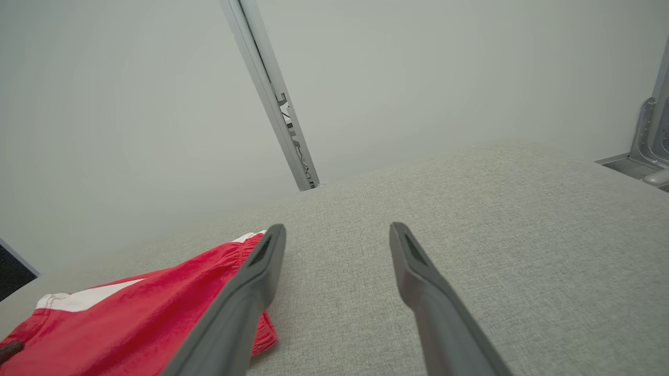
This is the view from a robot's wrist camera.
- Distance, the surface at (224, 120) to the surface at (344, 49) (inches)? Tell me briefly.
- Around 13.1 inches, point to point.
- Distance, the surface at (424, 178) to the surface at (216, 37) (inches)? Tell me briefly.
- Around 20.8 inches, point to point.
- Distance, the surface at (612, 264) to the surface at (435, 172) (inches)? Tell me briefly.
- Around 8.5 inches, point to point.
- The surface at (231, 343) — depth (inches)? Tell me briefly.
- 2.4 inches from the camera.
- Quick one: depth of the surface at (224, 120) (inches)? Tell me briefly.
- Roughly 25.0 inches from the viewpoint.
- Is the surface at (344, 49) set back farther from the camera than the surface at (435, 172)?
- yes
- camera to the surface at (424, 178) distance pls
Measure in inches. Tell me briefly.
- Depth: 14.4 inches.
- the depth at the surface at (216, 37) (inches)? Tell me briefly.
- About 21.8 inches.
